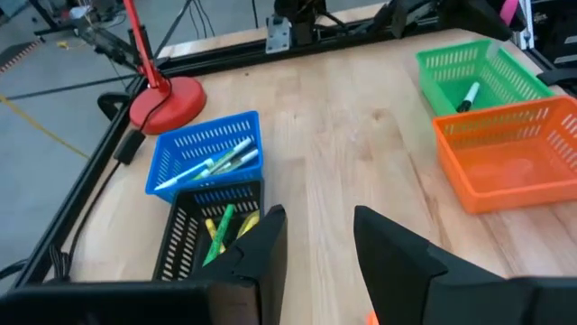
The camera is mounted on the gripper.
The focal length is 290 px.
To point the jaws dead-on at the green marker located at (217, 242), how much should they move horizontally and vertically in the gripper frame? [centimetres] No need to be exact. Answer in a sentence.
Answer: In the plane perpendicular to the gripper's axis, the tool must move to align with the green marker located at (217, 242) by 10 centimeters left and 14 centimeters down.
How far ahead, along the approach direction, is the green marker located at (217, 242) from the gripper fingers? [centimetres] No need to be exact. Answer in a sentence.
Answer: In the pointing direction, the distance still to close between the jaws and the green marker located at (217, 242) is 19 centimeters.
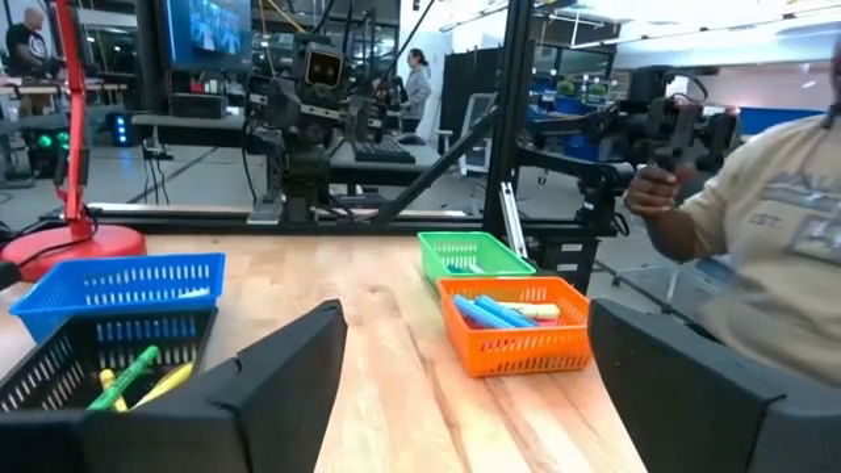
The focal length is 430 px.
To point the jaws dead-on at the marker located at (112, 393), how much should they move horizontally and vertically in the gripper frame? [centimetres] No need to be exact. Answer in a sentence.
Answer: In the plane perpendicular to the gripper's axis, the tool must move to align with the marker located at (112, 393) by 24 centimeters left and 16 centimeters down.
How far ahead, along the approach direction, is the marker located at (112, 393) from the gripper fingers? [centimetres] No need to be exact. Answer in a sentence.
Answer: In the pointing direction, the distance still to close between the jaws and the marker located at (112, 393) is 16 centimeters.
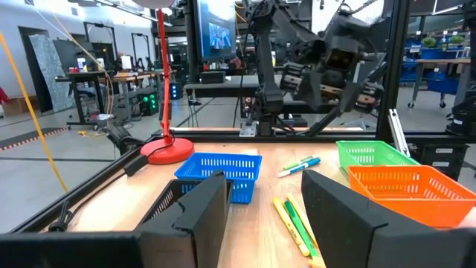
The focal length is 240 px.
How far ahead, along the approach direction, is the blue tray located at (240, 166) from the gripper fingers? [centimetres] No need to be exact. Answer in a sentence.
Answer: In the pointing direction, the distance still to close between the jaws and the blue tray located at (240, 166) is 37 centimeters.
